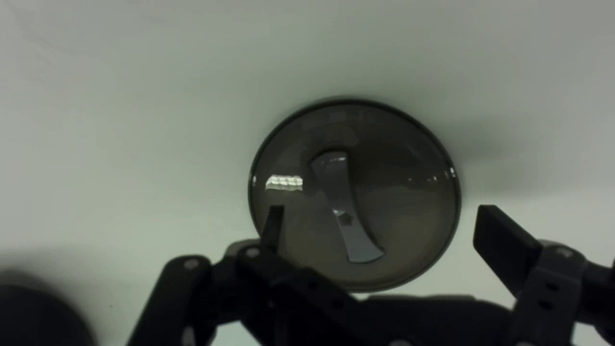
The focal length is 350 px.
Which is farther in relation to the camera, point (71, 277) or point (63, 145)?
point (71, 277)

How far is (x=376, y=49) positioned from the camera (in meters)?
0.162

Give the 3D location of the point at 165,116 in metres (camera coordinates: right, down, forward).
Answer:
(-0.078, -0.032, 0.192)

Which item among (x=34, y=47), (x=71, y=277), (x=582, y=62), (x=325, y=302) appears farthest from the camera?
(x=71, y=277)

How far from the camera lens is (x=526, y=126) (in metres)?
0.163

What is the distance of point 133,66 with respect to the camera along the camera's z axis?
18.5cm

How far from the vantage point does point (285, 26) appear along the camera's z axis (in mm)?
165

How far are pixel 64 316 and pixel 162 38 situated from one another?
212 millimetres

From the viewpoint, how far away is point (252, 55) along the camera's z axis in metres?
0.173

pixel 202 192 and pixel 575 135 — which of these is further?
pixel 202 192

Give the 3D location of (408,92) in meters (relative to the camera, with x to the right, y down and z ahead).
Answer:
(0.047, -0.039, 0.167)

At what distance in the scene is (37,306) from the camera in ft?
0.804

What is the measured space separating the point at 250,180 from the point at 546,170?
5.86 inches

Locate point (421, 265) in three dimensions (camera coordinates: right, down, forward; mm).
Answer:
(62, 51, 195)

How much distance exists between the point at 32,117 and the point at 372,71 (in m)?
0.197

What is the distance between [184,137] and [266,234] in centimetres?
9.4

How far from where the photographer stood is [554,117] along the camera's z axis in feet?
0.524

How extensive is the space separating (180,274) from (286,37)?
117mm

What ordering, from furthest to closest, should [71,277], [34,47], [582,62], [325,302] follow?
[71,277], [34,47], [582,62], [325,302]

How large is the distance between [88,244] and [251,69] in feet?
0.544

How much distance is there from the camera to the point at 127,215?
0.726ft

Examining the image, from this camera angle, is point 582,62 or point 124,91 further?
point 124,91

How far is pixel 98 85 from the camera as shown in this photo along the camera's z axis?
7.58 inches
